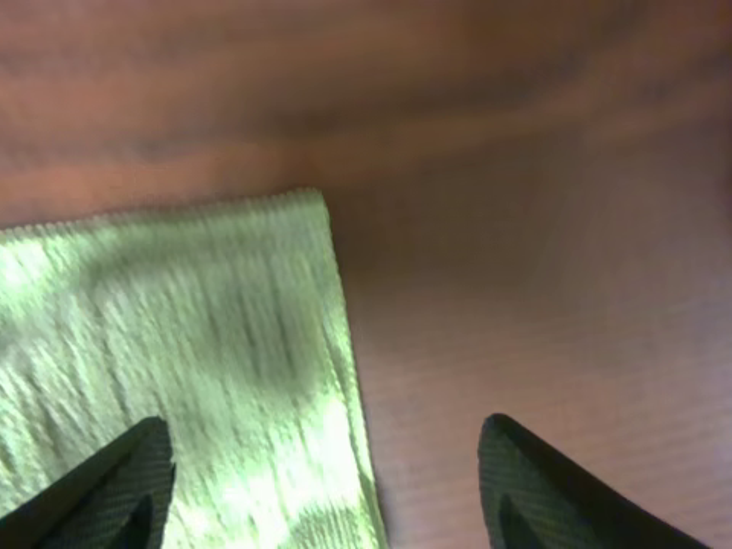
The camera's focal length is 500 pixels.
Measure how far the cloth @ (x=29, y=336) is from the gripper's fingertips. The cloth @ (x=29, y=336) is 9.6 cm away.
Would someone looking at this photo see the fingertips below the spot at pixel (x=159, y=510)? No.
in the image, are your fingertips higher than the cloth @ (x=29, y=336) No.
